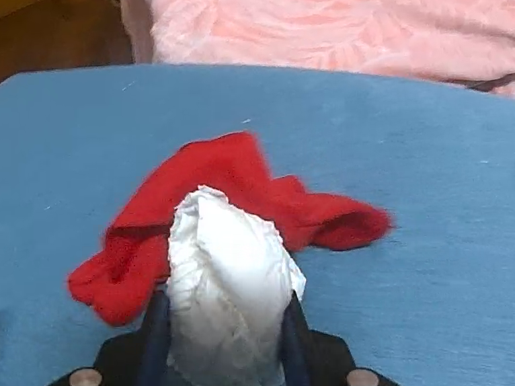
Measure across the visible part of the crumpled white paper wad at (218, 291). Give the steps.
Real size ≈ 3.4 cm
Endpoints: (166, 283), (288, 303)
Size in pixels = √((288 − 166)² + (303 − 283)²) = 124 px
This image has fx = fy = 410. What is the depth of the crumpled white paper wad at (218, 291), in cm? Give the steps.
Distance = focal length × real size / size in pixels = 410 × 3.4 / 124 = 11.2 cm
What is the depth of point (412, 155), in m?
0.22
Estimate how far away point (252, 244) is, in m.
0.11
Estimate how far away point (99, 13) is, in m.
2.27
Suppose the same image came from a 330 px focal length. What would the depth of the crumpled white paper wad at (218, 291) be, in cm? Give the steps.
Distance = focal length × real size / size in pixels = 330 × 3.4 / 124 = 9.0 cm
